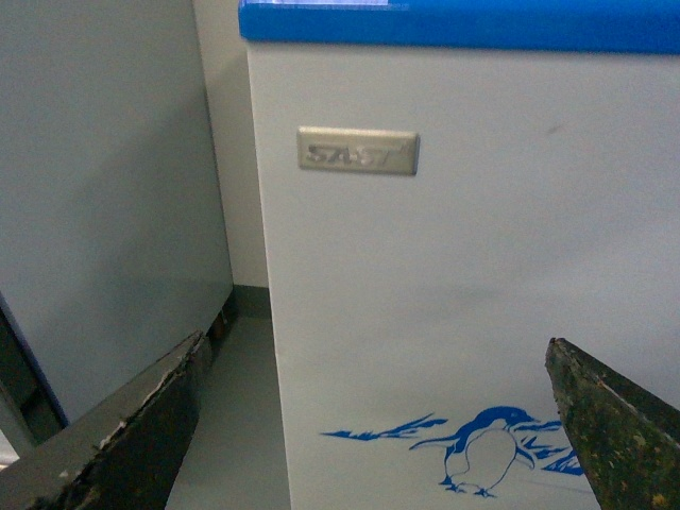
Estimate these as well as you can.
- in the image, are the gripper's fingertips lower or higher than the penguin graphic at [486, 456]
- higher
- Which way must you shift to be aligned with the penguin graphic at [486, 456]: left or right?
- right
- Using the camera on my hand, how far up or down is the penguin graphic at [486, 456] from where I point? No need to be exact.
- 27 centimetres down
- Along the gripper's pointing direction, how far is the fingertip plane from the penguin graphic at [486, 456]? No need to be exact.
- 16 centimetres
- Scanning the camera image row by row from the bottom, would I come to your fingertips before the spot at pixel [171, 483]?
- no
